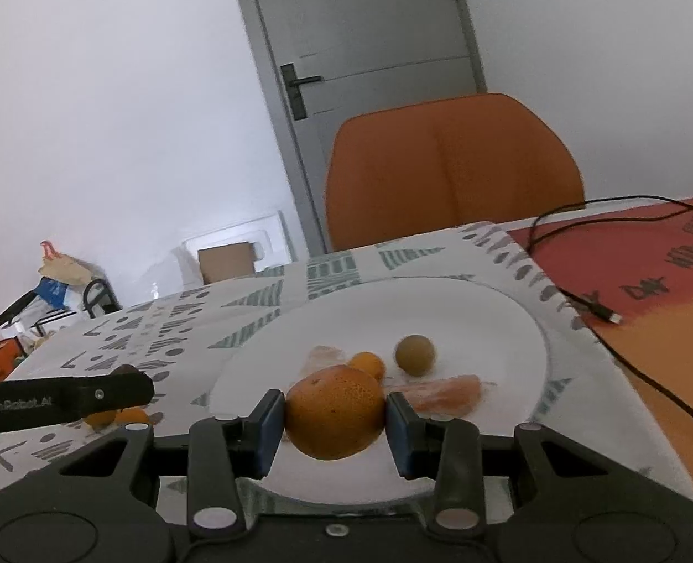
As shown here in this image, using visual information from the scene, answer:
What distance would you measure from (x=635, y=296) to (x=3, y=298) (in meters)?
2.614

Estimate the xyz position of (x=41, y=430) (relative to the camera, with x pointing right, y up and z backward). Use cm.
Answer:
(-28.8, -13.7, -29.2)

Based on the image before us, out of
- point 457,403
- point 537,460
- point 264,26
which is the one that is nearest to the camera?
point 537,460

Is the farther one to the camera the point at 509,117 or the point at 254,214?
the point at 254,214

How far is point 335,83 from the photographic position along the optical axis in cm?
147.1

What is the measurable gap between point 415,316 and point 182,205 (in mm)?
1569

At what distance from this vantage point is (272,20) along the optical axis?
1352mm

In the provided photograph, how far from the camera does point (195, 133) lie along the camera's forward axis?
1.523 meters

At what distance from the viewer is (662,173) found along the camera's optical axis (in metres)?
0.656

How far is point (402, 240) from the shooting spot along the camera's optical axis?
49.5cm

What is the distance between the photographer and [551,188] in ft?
2.131

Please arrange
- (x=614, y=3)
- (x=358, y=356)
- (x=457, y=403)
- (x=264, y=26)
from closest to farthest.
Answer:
(x=457, y=403), (x=358, y=356), (x=614, y=3), (x=264, y=26)

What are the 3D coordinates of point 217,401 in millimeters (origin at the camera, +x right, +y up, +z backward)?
(-78, -72, -232)

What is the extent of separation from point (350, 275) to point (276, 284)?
90 mm

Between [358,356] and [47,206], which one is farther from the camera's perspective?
[47,206]

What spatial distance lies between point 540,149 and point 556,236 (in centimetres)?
31.8

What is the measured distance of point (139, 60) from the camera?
1.376 m

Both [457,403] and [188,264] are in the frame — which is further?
[188,264]

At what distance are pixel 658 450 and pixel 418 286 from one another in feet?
0.666

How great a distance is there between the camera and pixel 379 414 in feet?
0.390

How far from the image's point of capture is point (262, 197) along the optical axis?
164.4 cm

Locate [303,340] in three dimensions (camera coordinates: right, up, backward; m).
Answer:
(-0.031, -0.043, -0.300)

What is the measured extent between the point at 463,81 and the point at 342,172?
1120 millimetres
